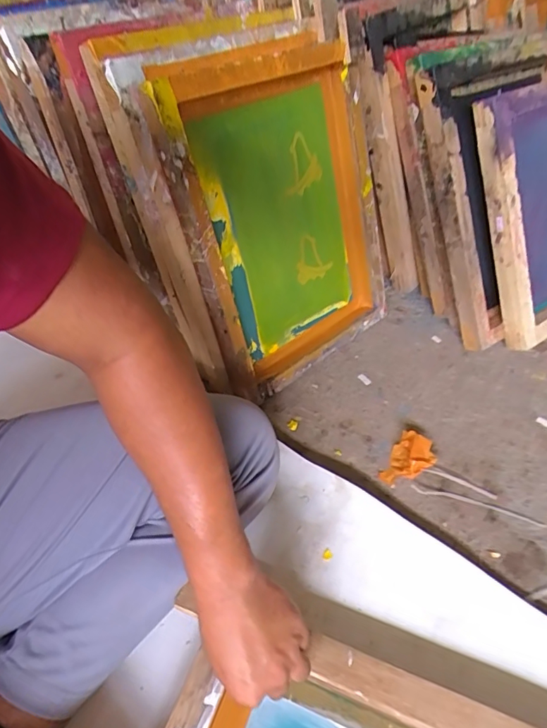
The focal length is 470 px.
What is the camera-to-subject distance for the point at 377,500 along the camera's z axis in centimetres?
61.9

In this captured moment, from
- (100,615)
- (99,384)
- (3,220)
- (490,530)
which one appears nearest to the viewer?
(3,220)

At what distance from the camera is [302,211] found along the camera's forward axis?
29.52 inches

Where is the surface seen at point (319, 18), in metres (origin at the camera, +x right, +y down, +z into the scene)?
(0.065, -0.485, 0.665)

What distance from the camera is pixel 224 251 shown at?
0.67 m

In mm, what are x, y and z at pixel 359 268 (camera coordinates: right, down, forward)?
(155, -173, 858)

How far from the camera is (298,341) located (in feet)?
2.61

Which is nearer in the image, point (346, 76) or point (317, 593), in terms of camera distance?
point (317, 593)

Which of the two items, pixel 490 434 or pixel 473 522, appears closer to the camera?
pixel 473 522

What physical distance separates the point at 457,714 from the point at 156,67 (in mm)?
731

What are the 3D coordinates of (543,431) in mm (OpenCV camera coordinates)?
(416, 105, 731)

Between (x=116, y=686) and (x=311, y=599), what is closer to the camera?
(x=116, y=686)

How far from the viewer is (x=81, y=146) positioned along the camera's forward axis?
0.61 m

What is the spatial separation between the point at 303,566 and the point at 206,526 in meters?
0.23

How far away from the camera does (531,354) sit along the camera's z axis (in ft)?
2.75

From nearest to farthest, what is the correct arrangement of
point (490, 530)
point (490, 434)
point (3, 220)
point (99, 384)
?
1. point (3, 220)
2. point (99, 384)
3. point (490, 530)
4. point (490, 434)

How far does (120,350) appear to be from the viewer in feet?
1.24

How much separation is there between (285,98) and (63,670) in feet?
2.36

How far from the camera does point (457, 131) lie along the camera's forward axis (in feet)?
2.42

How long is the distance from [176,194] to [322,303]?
12.95 inches

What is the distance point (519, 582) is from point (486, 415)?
25.8 centimetres

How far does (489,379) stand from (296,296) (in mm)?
359

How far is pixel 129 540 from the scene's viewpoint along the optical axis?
18.69 inches
